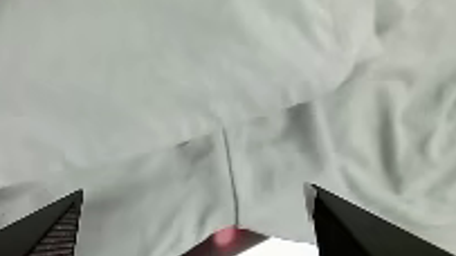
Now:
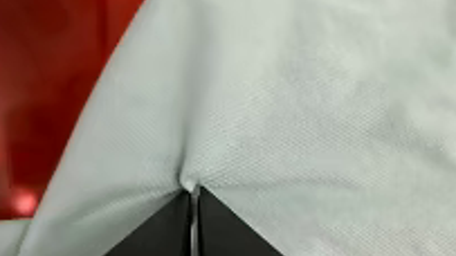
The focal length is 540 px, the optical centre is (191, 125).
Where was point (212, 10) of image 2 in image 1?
out of view
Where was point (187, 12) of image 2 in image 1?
out of view
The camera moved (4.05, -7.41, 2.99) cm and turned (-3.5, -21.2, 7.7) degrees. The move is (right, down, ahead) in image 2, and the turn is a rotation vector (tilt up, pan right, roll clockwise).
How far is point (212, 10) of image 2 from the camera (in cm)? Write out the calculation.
In image 1: out of view, so can't triangulate
Estimated depth ≈ 14.3 cm
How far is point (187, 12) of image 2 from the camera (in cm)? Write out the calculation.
In image 1: out of view, so can't triangulate
Estimated depth ≈ 14.3 cm
